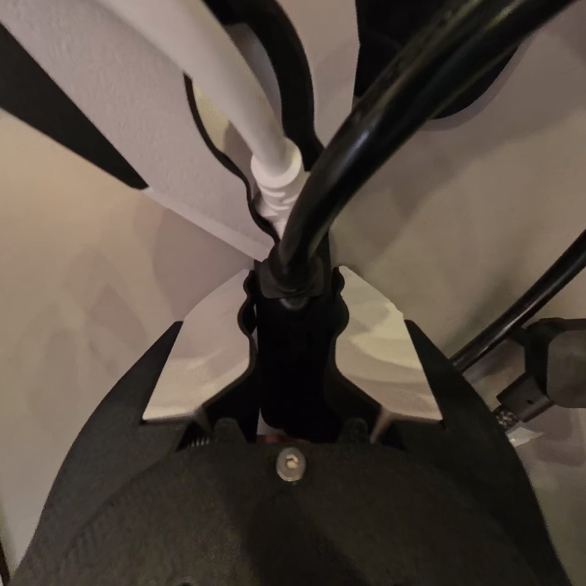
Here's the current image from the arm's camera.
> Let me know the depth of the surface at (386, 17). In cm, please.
13.5 cm
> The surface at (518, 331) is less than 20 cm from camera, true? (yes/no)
yes
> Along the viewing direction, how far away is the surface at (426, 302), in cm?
14.1 cm
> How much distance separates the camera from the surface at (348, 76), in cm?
7.2 cm
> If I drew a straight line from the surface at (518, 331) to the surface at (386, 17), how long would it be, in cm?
18.0 cm
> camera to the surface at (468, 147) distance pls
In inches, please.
5.8 in
